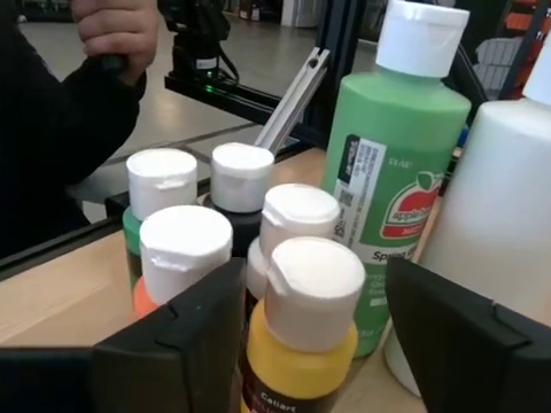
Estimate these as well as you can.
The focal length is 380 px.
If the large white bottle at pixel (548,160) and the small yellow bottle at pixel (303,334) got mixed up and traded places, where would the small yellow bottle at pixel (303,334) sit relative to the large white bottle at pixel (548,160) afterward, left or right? right
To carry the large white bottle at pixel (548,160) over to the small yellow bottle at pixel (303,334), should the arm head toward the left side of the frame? yes
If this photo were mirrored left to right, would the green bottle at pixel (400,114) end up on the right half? no
